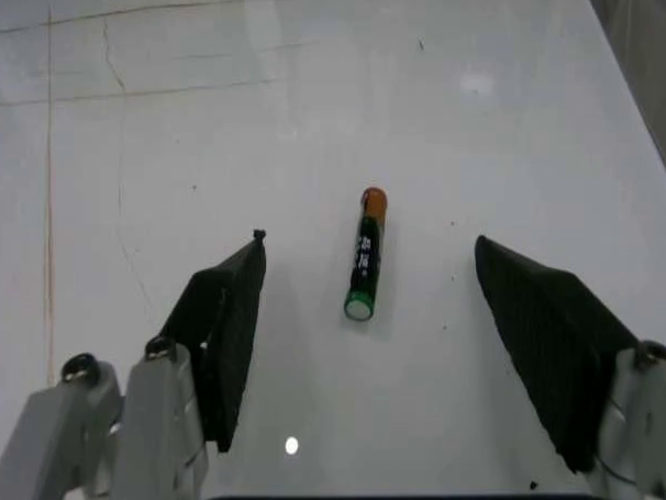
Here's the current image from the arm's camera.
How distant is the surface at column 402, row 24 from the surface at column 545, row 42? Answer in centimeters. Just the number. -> 8.4
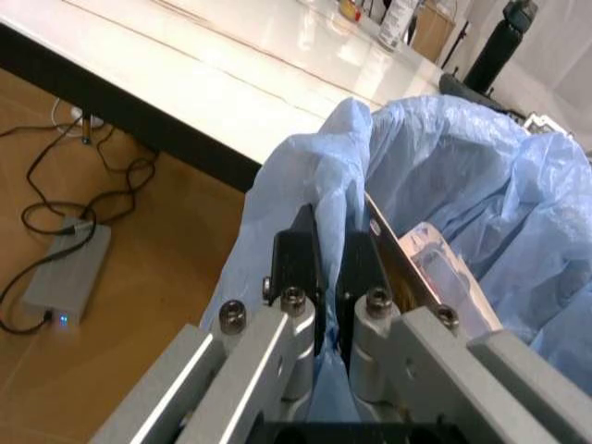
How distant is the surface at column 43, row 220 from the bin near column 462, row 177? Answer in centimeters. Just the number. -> 120.7
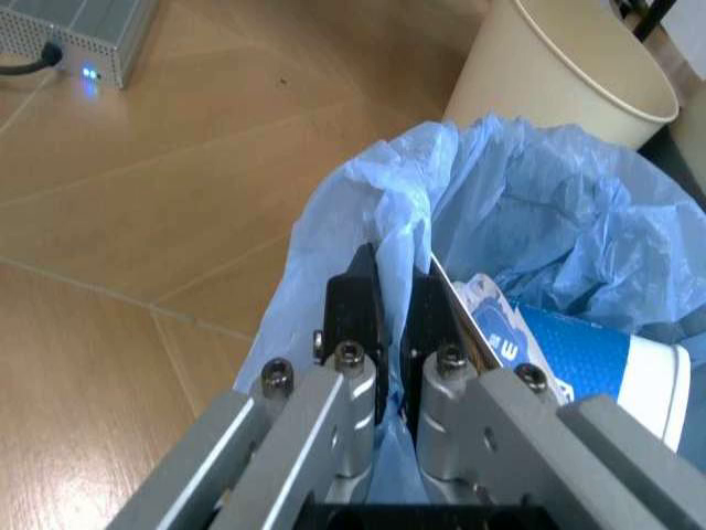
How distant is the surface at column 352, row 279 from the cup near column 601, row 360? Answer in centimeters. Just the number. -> 13.9
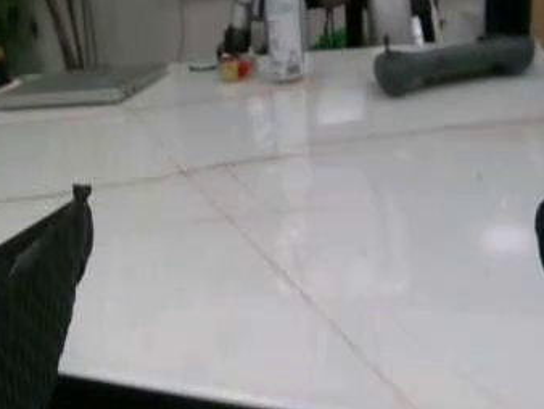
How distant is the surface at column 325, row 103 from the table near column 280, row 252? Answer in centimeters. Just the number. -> 34.8
